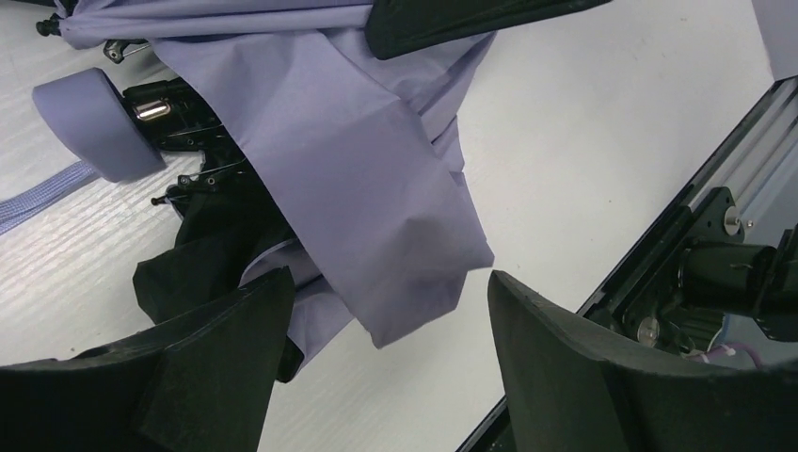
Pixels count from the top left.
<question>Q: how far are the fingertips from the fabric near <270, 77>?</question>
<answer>8.4 centimeters.</answer>
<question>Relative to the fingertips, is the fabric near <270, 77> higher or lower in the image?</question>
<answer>Higher.</answer>
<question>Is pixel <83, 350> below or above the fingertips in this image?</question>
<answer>Below.</answer>
